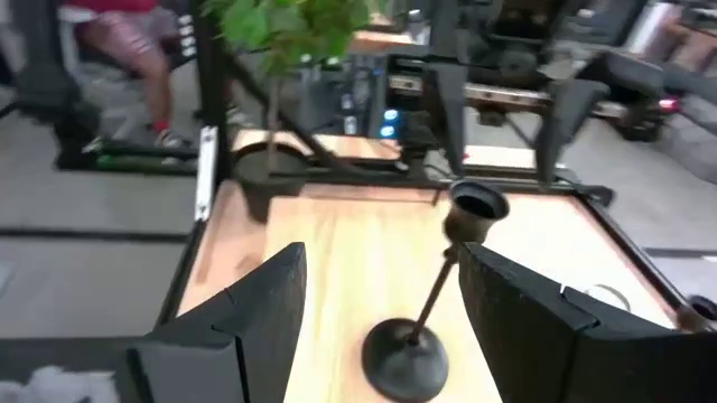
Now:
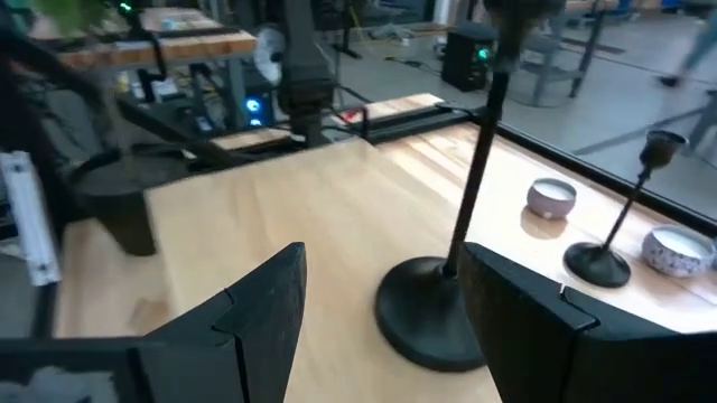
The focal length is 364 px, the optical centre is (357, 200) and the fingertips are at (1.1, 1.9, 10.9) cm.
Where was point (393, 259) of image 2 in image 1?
[397, 307]
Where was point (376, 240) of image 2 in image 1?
[395, 286]
